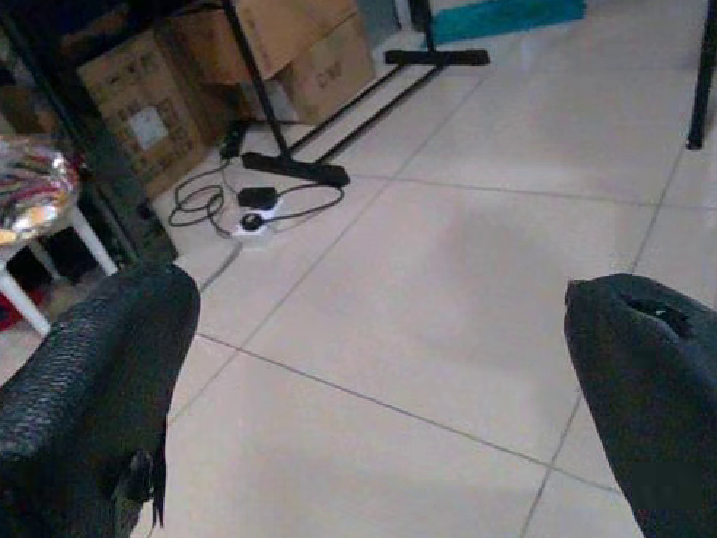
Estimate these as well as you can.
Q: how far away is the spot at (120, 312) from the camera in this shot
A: The camera is 0.075 meters from the spot at (120, 312).
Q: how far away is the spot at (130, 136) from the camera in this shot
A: The camera is 1.488 meters from the spot at (130, 136).
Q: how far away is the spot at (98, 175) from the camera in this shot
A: The camera is 1.171 meters from the spot at (98, 175).
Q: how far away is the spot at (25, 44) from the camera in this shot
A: The camera is 1.018 meters from the spot at (25, 44).
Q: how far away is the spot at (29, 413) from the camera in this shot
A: The camera is 0.061 meters from the spot at (29, 413).
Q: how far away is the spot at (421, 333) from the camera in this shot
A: The camera is 0.986 meters from the spot at (421, 333).
